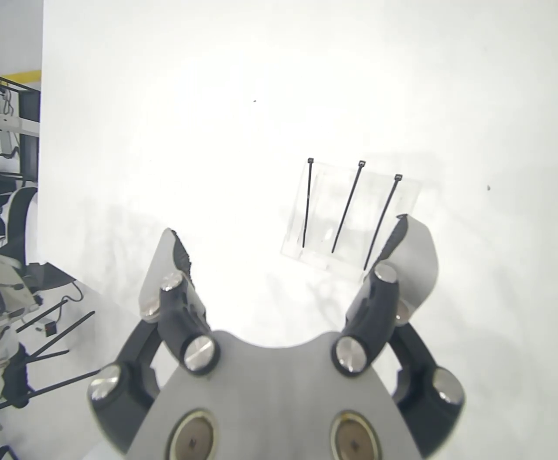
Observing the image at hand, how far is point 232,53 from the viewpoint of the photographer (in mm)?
237

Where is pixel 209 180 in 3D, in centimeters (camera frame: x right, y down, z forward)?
(-11.4, -4.9, 26.8)

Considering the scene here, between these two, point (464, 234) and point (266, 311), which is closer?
point (464, 234)

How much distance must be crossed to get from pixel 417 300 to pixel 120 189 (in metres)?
0.44

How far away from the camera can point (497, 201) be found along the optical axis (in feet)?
0.53

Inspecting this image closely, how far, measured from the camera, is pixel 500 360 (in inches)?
6.45

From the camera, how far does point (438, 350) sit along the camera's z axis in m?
0.18

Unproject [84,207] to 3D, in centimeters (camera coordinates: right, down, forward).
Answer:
(-40.0, -1.7, 37.4)

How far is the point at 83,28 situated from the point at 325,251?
0.56 m

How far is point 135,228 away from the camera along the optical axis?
1.084 ft

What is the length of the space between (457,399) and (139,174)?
0.41 m

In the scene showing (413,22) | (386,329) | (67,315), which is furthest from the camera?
(67,315)

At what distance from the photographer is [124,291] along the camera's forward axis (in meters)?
0.36

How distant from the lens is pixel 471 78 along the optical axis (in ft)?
0.51

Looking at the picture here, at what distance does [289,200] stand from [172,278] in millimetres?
159

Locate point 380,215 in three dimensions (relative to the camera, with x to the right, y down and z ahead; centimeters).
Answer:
(8.8, 0.0, 19.2)

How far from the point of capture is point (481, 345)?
16.8 centimetres

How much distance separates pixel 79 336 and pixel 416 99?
2.73m

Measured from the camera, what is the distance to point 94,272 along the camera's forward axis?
1.263 feet

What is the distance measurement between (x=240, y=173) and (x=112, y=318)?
6.537ft

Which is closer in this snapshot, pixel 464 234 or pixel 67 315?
pixel 464 234

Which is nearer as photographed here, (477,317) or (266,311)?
(477,317)

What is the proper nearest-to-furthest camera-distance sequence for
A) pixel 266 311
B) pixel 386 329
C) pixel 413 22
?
pixel 386 329, pixel 413 22, pixel 266 311
